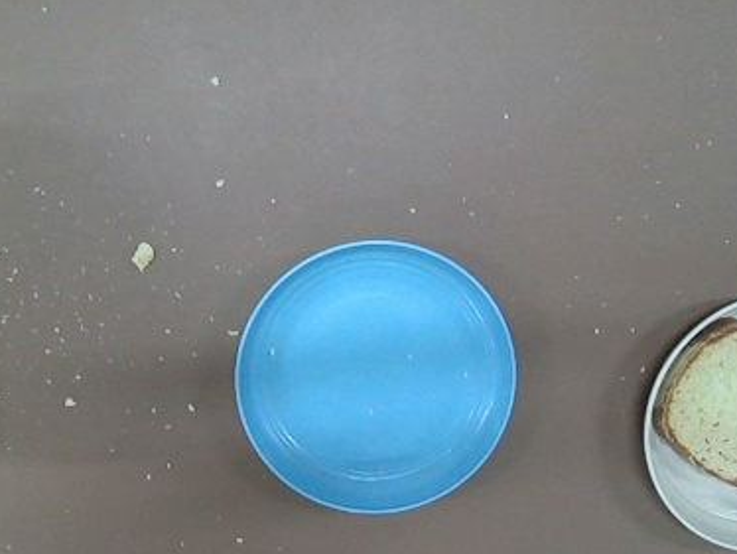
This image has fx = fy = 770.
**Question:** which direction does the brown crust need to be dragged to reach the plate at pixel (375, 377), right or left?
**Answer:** left

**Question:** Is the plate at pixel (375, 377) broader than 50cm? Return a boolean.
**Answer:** false

